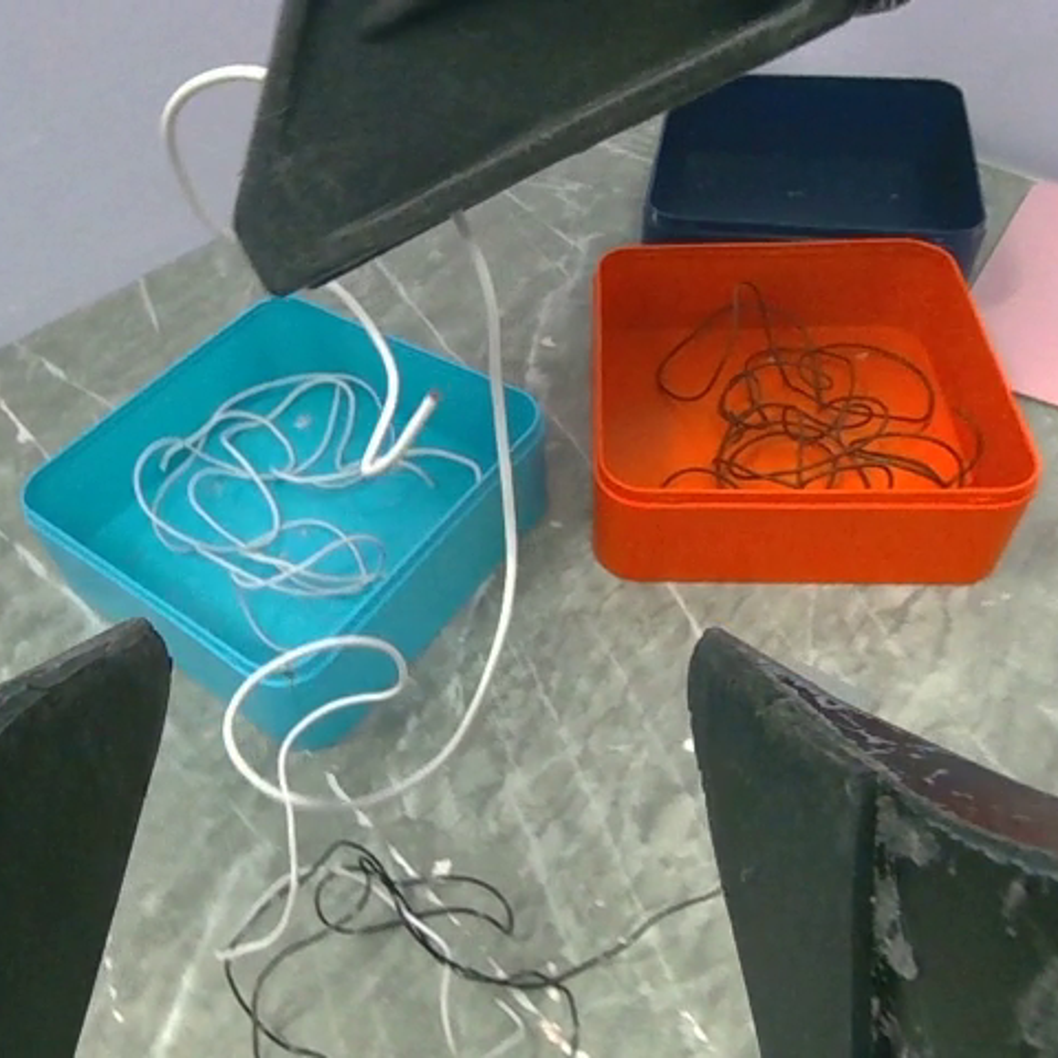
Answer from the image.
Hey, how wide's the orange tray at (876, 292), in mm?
199 mm.

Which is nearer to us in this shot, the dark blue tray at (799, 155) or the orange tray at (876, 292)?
The orange tray.

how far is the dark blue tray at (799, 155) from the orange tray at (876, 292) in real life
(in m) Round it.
0.19 m.

